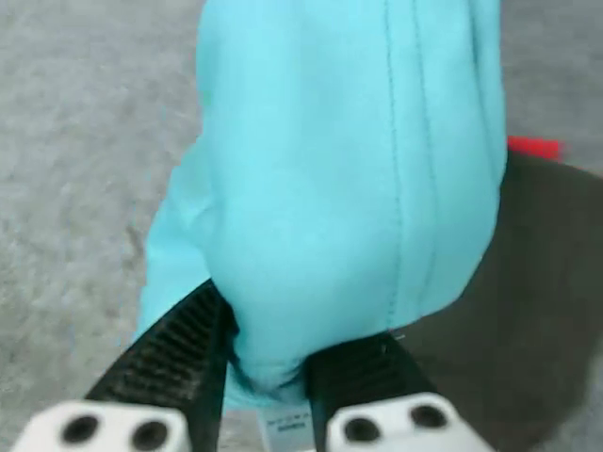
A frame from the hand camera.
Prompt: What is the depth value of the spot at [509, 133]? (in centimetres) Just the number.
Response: 25.0

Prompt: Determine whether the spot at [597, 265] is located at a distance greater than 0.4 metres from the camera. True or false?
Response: False

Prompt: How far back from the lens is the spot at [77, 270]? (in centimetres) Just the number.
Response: 26.9

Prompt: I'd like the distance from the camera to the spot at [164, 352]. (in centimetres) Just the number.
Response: 9.3

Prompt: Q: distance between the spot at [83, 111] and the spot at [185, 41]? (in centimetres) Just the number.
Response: 7.5

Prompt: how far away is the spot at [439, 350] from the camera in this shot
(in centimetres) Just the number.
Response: 21.8

